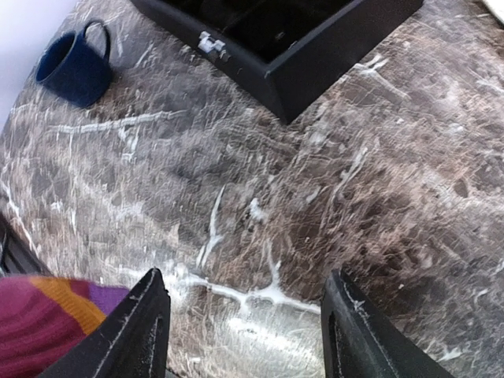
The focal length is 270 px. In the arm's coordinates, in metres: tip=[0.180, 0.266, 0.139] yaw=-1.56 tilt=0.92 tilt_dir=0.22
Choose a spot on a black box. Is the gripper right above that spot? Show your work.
Black box: at (284, 72)
Spot straight below the gripper: (292, 273)
Error right in the image ≈ 0.008 m (as if seen from straight overhead; perspective puts the point's pixel left of the landing spot)
Error up in the image ≈ 0.131 m
Image right, in the arm's axes = (cos(yaw), sin(yaw)) = (cos(-1.56), sin(-1.56)) = (0.011, -1.000)
Image up, in the arm's axes = (-sin(yaw), cos(yaw)) = (1.000, 0.011)
Move = error right × image right + error up × image up = 0.008 × (0.011, -1.000) + 0.131 × (1.000, 0.011) = (0.131, -0.007) m
Goal = tip + move = (0.180, 0.266) + (0.131, -0.007) = (0.311, 0.259) m
Length of the move = √(0.131² + (-0.007)²) = 0.131 m
Lined up (within 0.02 m)? 0.131 ≥ 0.02, so no
